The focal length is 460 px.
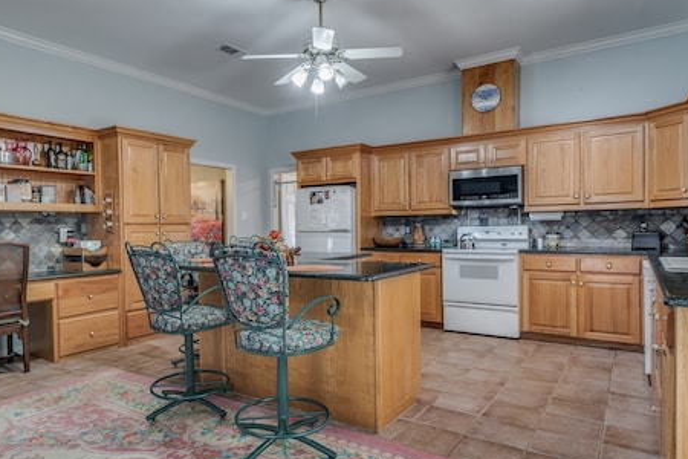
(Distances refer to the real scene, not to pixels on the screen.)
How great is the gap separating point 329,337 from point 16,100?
3.77 metres

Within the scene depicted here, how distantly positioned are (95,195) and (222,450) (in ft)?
10.2

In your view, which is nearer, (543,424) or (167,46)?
(543,424)

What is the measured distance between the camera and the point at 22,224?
4.01m

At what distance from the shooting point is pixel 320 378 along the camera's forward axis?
9.01 feet

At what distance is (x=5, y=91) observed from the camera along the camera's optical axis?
3.83 meters

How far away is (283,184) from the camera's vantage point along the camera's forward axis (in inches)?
277

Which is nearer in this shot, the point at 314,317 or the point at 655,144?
the point at 314,317

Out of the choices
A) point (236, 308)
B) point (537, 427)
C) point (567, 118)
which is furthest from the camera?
point (567, 118)

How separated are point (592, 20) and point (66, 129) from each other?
4.88 meters

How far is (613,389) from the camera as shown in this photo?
11.0ft

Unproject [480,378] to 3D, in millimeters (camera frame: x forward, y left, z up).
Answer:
(3520, -996, -1099)

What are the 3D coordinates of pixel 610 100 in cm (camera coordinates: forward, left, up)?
(475, -261, 129)

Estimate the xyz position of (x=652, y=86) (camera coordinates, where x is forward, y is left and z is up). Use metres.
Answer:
(4.59, -2.89, 1.36)

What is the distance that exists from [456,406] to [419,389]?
321mm

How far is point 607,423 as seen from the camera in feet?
9.13

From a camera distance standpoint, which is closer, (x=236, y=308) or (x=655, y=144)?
(x=236, y=308)

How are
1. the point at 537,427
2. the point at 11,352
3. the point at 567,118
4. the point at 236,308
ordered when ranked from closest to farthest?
the point at 236,308
the point at 537,427
the point at 11,352
the point at 567,118

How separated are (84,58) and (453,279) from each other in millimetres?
4485

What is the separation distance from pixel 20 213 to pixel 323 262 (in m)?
3.04

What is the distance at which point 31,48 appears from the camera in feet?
13.2

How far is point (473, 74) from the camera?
201 inches

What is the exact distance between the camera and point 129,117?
4.94 metres
